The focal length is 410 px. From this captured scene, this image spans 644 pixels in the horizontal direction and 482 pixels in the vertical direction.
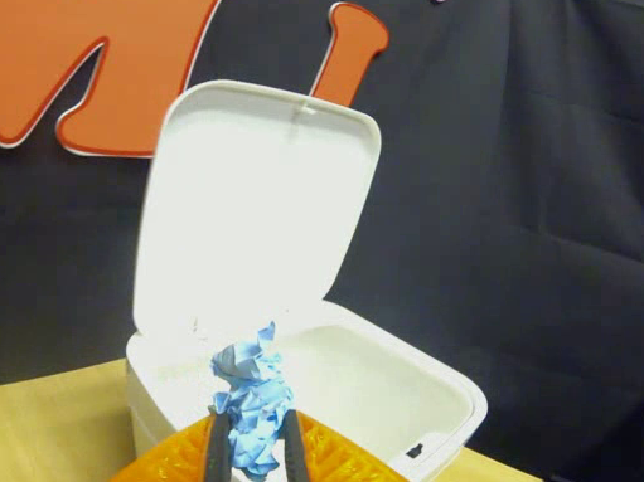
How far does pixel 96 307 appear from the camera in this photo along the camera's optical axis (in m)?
0.52

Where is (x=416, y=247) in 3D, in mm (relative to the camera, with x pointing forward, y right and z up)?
(983, 236, -17)

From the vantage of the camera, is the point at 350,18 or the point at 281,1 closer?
the point at 281,1

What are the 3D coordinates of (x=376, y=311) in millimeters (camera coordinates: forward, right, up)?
(1027, 144, -206)

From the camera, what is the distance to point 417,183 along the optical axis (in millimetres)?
978

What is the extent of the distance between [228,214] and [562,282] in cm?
79.6

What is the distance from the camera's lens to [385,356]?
375mm

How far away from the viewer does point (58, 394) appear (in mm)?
484

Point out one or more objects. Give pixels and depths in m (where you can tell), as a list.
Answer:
- bin [334,386]
- paper [251,393]: 0.150 m

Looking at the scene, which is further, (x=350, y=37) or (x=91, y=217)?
(x=350, y=37)

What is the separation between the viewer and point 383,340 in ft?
1.25

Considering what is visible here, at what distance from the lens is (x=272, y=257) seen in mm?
374

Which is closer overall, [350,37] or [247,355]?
[247,355]

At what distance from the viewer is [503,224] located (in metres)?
0.88

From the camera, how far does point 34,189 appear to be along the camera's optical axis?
37.6cm

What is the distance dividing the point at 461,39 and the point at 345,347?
0.99 metres

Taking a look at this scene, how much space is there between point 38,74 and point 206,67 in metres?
0.23

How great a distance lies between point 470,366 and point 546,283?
281 mm
